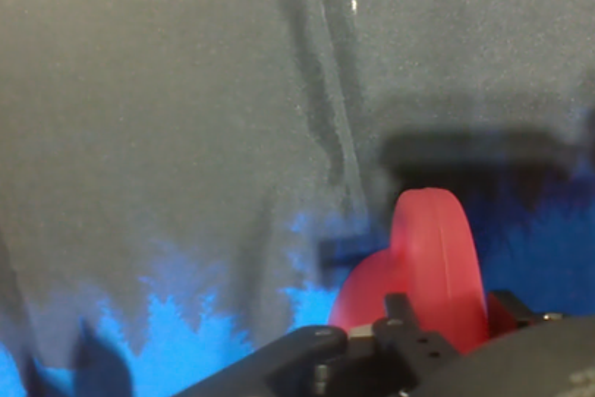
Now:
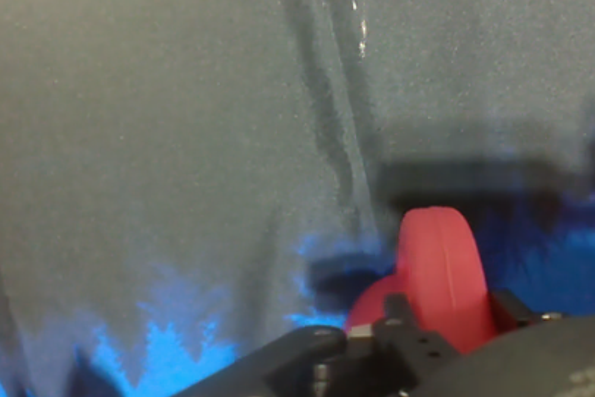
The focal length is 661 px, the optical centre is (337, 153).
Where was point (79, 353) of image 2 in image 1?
[84, 325]
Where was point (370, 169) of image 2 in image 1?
[360, 149]
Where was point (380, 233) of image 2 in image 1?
[370, 211]
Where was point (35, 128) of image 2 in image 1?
[38, 109]
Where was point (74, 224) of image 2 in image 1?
[76, 202]
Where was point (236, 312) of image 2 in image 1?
[233, 286]
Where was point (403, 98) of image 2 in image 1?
[393, 82]
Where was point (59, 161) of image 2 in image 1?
[61, 142]
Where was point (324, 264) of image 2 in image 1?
[317, 241]
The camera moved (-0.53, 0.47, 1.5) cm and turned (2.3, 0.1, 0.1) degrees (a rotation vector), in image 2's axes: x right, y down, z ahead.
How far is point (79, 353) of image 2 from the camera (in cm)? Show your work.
In image 1: (84, 325)
Lens distortion: small
Without the rotation = (84, 325) rotated by (-2.3, -0.1, -0.1) degrees = (80, 354)
Disparity in x = 80 - 79 = 1 px, too small to triangulate
Estimated depth: about 38.9 cm
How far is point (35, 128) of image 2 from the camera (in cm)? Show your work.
In image 1: (38, 109)
Lens distortion: small
Without the rotation = (38, 109) rotated by (-2.3, -0.1, -0.1) degrees = (37, 136)
Disparity in y = 136 - 128 = 8 px, too small to triangulate
Estimated depth: about 37.6 cm
